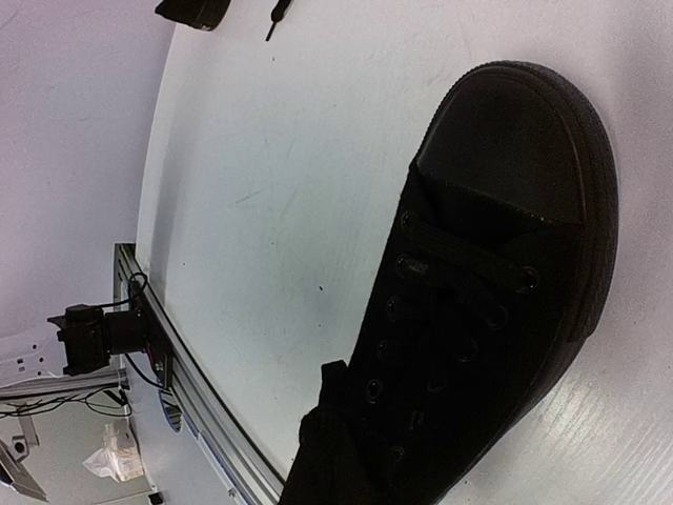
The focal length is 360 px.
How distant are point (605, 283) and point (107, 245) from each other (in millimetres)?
682

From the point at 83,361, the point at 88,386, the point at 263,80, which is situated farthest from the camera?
the point at 88,386

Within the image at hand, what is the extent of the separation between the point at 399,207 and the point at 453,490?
15.3 centimetres

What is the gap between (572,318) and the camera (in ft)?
0.323

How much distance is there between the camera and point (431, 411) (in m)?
0.123

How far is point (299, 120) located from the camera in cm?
24.4

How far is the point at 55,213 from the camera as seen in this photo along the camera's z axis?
1.583 feet

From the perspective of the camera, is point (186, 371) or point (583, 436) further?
point (186, 371)

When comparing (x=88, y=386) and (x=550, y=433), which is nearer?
(x=550, y=433)

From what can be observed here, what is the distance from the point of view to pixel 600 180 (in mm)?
87

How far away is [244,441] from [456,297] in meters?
0.289

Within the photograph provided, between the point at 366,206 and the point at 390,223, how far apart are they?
0.064 feet

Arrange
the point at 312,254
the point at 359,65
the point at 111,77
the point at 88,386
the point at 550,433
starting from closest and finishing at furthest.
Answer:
the point at 550,433, the point at 359,65, the point at 312,254, the point at 111,77, the point at 88,386

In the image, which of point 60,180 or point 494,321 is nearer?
point 494,321

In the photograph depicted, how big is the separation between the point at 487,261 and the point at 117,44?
0.599 meters

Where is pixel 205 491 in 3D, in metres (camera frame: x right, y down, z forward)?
(-0.163, 0.316, 0.390)

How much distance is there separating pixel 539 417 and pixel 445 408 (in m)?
0.052

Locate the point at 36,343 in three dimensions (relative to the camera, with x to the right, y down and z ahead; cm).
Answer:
(-34.7, 10.7, 32.4)

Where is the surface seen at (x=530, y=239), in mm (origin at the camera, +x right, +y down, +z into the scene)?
(61, -4, 99)

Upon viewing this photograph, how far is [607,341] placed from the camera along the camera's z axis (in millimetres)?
111

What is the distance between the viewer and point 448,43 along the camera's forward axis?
6.18 inches

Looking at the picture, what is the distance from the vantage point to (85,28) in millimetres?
391

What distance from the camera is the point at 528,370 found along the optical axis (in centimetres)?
10.8
